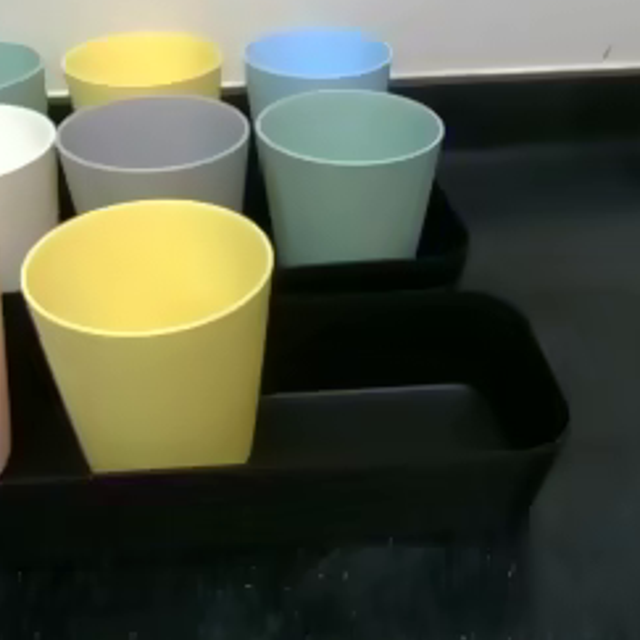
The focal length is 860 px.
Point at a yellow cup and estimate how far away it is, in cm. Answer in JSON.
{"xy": [146, 277], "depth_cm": 28.7}
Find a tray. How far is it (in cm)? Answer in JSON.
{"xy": [409, 422], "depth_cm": 32.8}
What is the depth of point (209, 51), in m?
0.447
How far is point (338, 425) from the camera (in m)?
0.325
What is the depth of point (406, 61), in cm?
50.9
